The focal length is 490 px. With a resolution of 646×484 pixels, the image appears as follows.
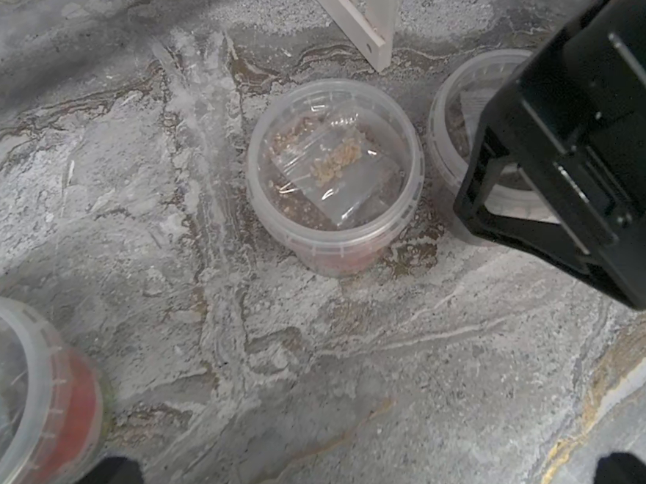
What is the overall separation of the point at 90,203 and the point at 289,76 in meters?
0.121

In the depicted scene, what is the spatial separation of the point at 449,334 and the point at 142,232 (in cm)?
15.5

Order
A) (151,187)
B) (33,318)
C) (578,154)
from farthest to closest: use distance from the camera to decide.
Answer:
(151,187) → (33,318) → (578,154)

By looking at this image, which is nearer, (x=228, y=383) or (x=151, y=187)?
(x=228, y=383)

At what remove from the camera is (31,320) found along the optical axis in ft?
0.584

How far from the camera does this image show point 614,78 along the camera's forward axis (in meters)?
0.106

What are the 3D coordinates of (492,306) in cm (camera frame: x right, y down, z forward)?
(8.0, 2.7, 22.6)

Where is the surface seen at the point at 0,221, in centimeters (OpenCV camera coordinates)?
(-15.8, -1.1, 26.0)

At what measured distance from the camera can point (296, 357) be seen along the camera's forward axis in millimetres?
226

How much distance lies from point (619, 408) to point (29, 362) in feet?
0.741

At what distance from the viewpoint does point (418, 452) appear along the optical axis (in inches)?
8.23

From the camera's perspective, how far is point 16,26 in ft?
0.995

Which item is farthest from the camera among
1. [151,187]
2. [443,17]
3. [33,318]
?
[443,17]

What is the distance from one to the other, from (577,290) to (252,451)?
161mm

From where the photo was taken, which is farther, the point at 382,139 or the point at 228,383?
the point at 228,383

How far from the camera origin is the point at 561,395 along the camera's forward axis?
0.691 ft

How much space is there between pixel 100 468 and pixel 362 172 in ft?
0.415

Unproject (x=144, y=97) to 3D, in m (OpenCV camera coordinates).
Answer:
(-0.097, -0.076, 0.279)

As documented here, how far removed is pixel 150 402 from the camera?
0.225 metres

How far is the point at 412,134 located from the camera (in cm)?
18.9

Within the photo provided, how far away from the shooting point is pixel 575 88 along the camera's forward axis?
0.395 feet

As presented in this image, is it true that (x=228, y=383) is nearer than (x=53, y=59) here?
Yes

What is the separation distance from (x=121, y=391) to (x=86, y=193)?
9.6 centimetres
